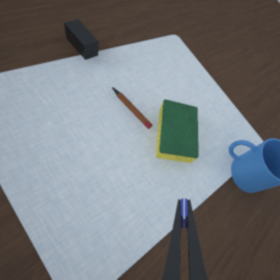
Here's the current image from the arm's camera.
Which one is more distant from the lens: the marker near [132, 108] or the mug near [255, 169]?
the marker
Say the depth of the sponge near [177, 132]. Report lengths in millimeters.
364 millimeters
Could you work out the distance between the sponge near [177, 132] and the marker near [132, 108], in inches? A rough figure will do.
4 inches
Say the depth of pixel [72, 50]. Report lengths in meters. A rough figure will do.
0.45 meters
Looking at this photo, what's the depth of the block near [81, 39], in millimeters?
411 millimeters
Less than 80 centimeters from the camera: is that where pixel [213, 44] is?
yes
